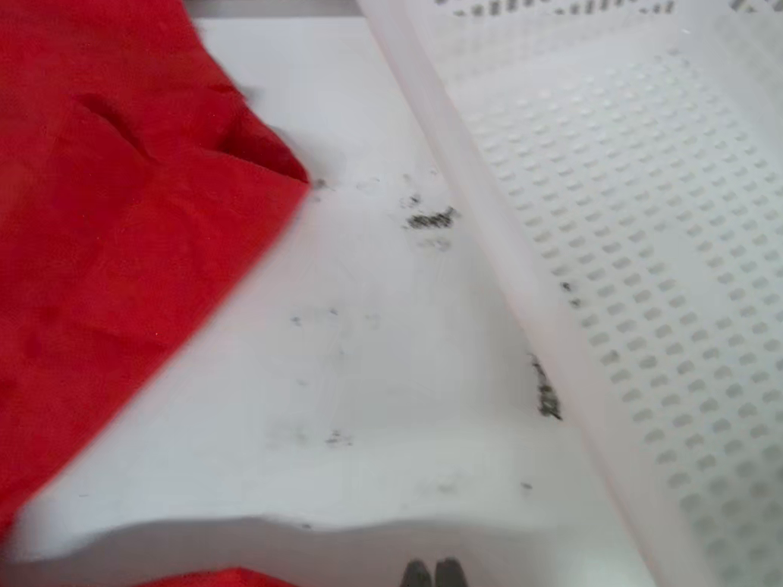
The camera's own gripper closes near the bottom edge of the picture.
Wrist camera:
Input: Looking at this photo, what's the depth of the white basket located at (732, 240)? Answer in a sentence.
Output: The distance from the camera to the white basket located at (732, 240) is 10.9 inches.
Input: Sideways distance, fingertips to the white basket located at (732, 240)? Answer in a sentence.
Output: Measured left/right from the fingertips, the white basket located at (732, 240) sits 6.5 inches right.
